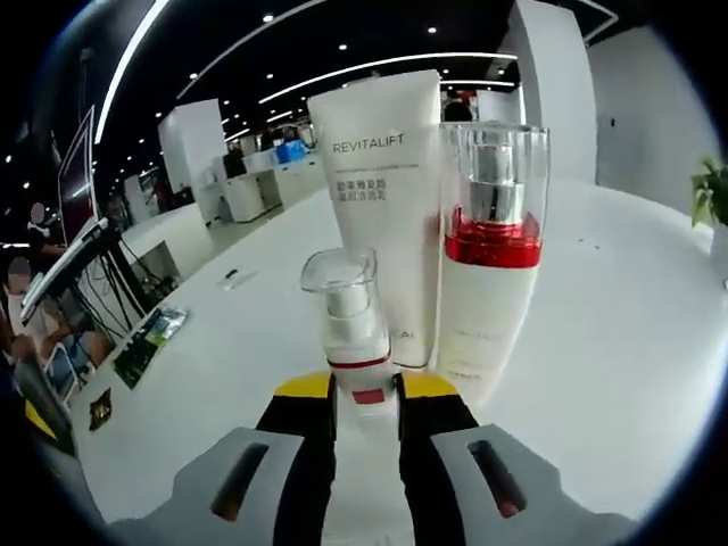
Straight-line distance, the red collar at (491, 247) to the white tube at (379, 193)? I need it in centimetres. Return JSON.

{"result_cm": 4.8}

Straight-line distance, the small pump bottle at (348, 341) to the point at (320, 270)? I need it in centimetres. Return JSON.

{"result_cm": 2.9}

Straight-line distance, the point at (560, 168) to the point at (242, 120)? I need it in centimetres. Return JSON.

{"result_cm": 595.1}

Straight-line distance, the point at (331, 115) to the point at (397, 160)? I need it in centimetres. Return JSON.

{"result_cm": 3.6}

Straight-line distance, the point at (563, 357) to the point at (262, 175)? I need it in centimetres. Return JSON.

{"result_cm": 383.5}

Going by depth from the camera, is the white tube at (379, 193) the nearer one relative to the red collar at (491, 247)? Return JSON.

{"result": false}

